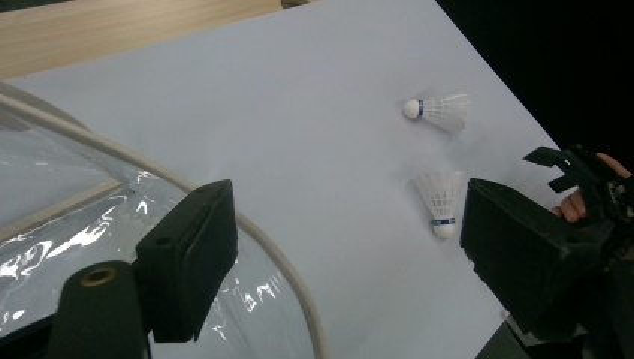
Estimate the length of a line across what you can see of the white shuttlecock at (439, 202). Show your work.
Real size ~ 8.0 cm
Endpoints: (439, 171), (439, 237)
Apparent size = 237 - 171 = 66 px
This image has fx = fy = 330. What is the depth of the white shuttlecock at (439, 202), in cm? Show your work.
Distance = focal length * real size / apparent size = 330 * 8.0 / 66 = 40.0 cm
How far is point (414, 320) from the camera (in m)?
0.353
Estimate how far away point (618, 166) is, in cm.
37.1
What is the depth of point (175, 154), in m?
0.335
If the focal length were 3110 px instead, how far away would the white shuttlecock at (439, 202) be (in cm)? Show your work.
Distance = focal length * real size / apparent size = 3110 * 8.0 / 66 = 377.0 cm
